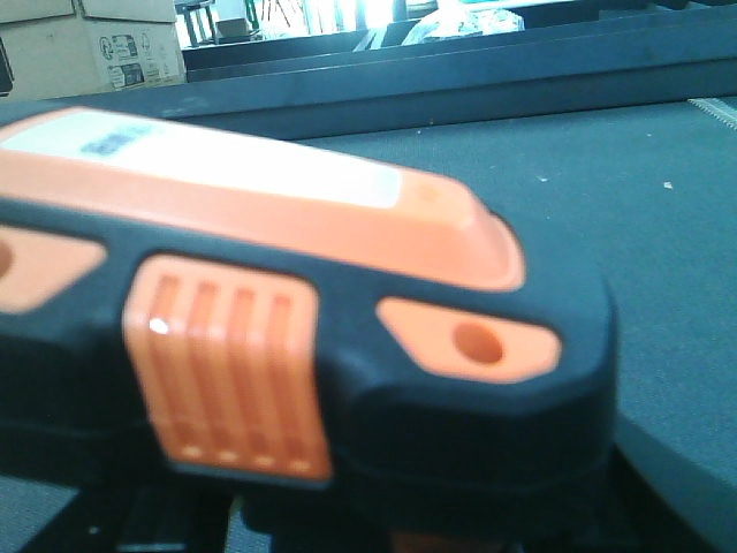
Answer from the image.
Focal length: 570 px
### What's the distance from my viewpoint to the spot at 266,422, in cm? Digits only.
6.5

### Please tell me the depth of the spot at 648,375 as seen from the camera. Use cm. Digits only.
29.0

### how far is it the spot at 337,448 to the spot at 630,158
Use cm. Digits only.
53.6

### Is the distance from the camera to the spot at 36,106 greater than the distance to the spot at 85,29? (yes/no)
no

